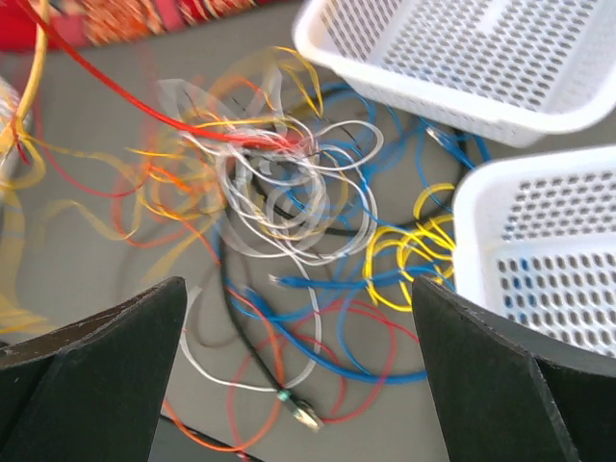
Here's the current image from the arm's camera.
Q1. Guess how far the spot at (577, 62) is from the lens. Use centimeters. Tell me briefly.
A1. The distance from the camera to the spot at (577, 62) is 35.3 centimeters.

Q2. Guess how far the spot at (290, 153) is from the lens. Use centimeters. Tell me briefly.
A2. The distance from the camera to the spot at (290, 153) is 41.7 centimeters.

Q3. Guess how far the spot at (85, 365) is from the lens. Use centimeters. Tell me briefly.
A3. The distance from the camera to the spot at (85, 365) is 7.9 centimeters.

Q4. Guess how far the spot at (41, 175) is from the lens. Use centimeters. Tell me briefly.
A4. The distance from the camera to the spot at (41, 175) is 51.4 centimeters.

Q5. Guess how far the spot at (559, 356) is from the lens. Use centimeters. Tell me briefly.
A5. The distance from the camera to the spot at (559, 356) is 7.4 centimeters.

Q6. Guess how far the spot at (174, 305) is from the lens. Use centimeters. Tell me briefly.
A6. The distance from the camera to the spot at (174, 305) is 13.3 centimeters.

